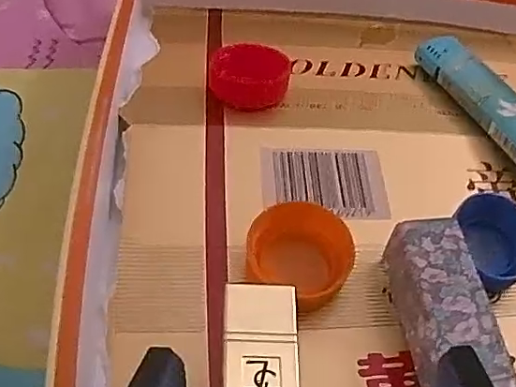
Should the camera swing right or left to bring the blue cap @ (x=500, y=234) toward the centre of the view? right
If the red cap @ (x=245, y=73) slid into the blue cap @ (x=500, y=234), which way would the blue cap @ (x=500, y=234) get knocked from the camera's view, left or right? right
Viewed upside down, would the red cap @ (x=245, y=73) look higher in the photo than the blue cap @ (x=500, y=234)? no
